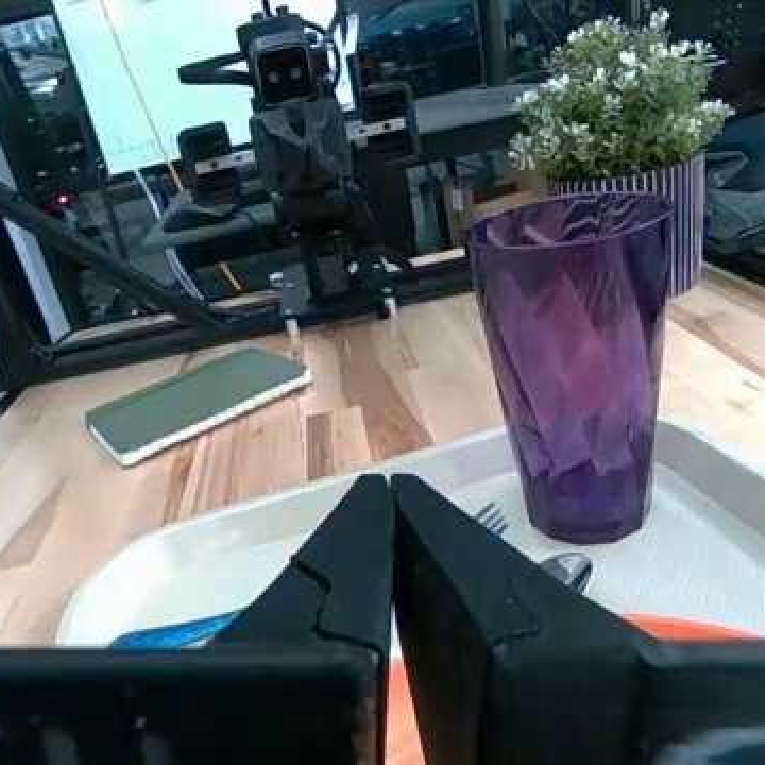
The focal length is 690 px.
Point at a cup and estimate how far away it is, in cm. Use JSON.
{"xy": [568, 253], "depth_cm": 27.8}
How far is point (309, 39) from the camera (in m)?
0.585
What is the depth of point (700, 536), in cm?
33.3
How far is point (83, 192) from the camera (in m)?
3.501
